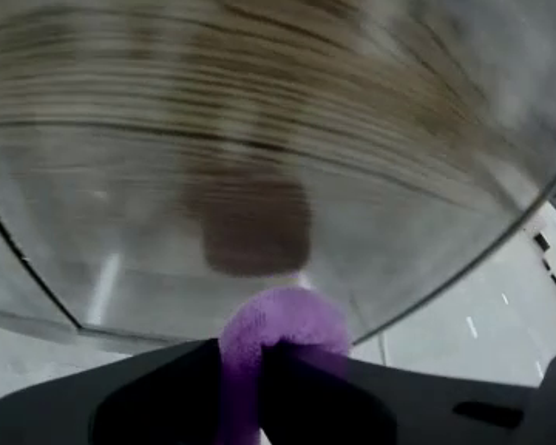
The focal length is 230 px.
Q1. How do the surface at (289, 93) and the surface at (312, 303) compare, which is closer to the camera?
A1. surface at (289, 93)

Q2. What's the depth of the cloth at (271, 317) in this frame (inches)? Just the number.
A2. 3.6

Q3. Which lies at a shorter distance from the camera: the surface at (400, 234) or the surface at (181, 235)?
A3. surface at (181, 235)

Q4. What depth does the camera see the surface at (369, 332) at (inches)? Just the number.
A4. 11.0

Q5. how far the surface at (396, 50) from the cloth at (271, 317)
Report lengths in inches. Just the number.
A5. 4.6

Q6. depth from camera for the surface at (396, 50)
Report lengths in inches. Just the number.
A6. 3.1

